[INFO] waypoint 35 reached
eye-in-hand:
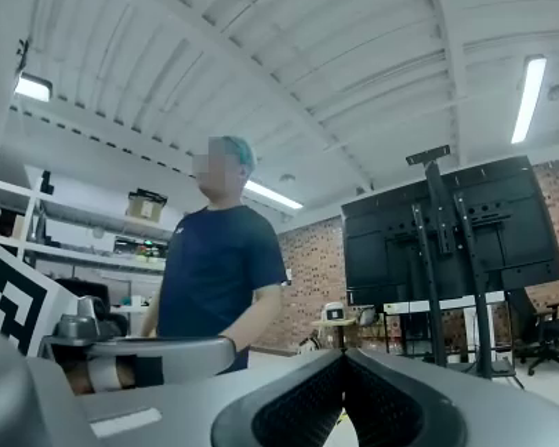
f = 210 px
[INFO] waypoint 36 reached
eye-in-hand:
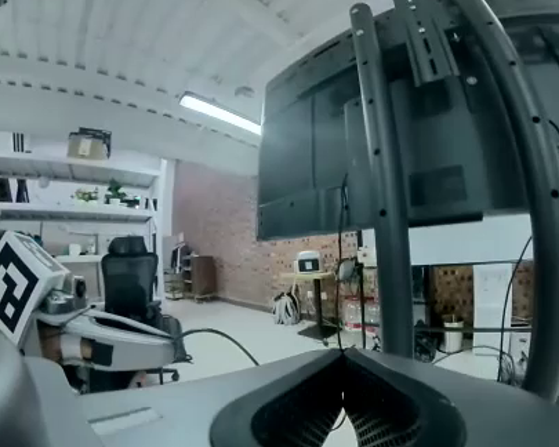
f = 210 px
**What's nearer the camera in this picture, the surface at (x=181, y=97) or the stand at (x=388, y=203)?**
The stand at (x=388, y=203).

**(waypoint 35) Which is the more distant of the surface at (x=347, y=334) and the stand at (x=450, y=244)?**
The surface at (x=347, y=334).

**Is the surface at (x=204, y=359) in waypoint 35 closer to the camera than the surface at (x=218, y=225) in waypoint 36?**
Yes.

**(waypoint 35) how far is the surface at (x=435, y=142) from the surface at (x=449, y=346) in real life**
8.7 ft.

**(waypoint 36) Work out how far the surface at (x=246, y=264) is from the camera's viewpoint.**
12.9 ft.

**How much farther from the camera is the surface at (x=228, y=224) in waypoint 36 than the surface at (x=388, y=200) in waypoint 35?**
11.1 ft.

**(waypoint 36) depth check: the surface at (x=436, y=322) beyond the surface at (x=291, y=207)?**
Yes.

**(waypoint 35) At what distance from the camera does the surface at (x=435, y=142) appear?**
7.0 ft.

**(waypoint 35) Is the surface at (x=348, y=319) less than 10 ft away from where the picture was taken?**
Yes.

